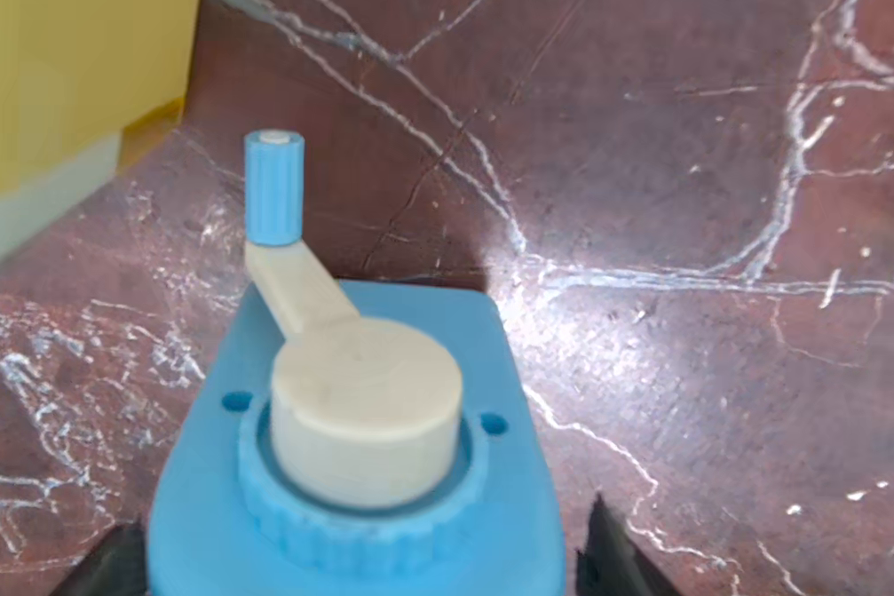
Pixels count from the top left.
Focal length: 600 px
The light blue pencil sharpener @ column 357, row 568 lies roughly 1.1 inches from the fingertips.
